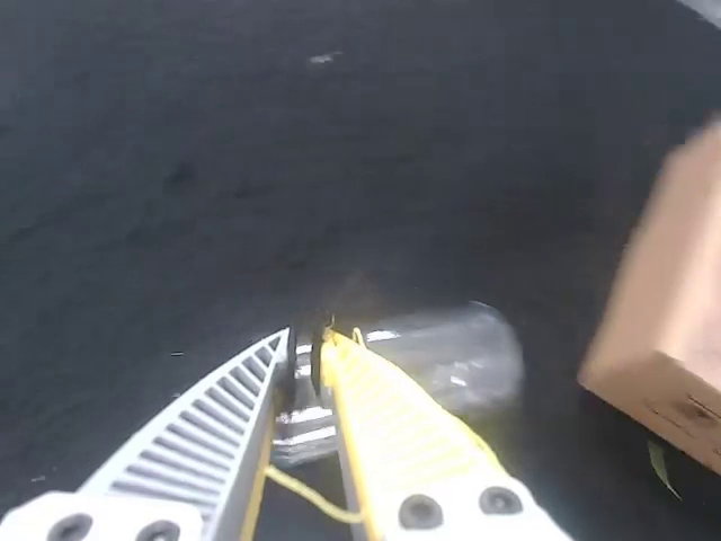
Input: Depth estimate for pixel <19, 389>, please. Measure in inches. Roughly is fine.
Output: ~7 in.
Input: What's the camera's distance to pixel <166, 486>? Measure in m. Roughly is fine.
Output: ~0.08 m.
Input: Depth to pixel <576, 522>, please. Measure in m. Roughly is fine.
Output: ~0.20 m.
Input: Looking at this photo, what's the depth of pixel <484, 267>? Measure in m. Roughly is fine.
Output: ~0.23 m.
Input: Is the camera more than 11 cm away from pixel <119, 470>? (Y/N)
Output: N.
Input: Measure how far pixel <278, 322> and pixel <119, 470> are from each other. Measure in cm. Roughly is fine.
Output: ~13 cm.
